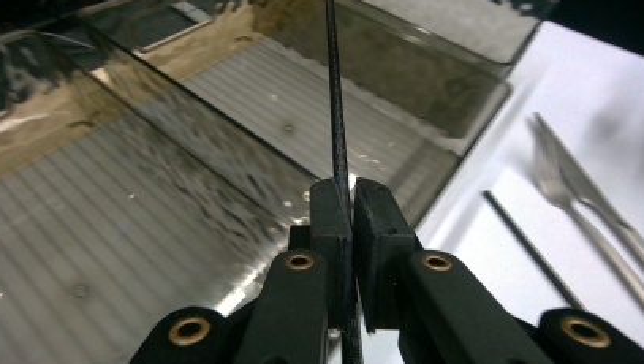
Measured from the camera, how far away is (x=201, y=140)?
22.0 cm

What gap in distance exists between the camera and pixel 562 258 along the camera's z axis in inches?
9.66

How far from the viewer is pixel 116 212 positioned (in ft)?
0.728

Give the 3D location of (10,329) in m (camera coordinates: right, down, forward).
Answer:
(-0.164, 0.078, 0.176)

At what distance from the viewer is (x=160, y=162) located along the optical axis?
208 millimetres

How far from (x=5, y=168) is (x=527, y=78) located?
47.3 cm

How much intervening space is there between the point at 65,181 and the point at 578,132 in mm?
434

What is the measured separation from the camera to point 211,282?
203 millimetres

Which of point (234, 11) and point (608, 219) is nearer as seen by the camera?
point (608, 219)

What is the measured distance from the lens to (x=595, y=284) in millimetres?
237

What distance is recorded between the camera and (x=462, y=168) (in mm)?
284

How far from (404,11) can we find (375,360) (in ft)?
1.280

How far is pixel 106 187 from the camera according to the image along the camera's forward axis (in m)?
0.233

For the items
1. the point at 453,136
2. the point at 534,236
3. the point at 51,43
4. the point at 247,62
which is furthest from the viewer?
the point at 247,62

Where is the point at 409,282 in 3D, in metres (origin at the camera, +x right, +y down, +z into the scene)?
(0.018, 0.020, 0.070)

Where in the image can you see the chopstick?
[334,97]

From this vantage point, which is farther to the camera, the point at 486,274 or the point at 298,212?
the point at 486,274

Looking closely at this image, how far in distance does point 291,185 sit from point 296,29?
0.206 metres
